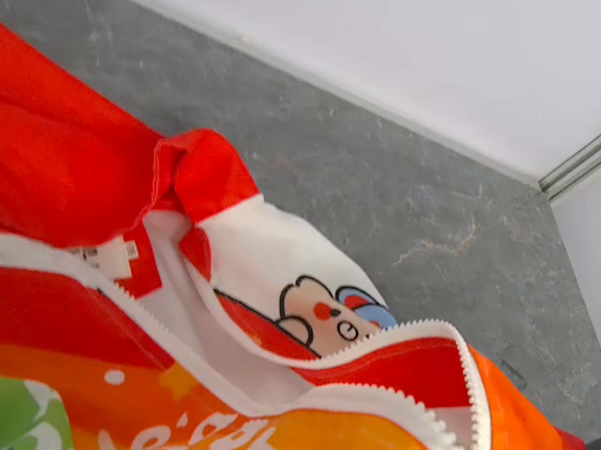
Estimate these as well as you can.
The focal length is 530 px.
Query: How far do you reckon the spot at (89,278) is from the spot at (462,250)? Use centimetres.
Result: around 38.9 cm
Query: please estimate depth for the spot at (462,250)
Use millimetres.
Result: around 573 mm
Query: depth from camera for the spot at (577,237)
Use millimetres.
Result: around 745 mm
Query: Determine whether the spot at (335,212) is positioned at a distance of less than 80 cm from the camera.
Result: yes
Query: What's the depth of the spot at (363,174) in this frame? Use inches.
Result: around 21.5 in
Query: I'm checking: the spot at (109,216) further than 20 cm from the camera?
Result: yes
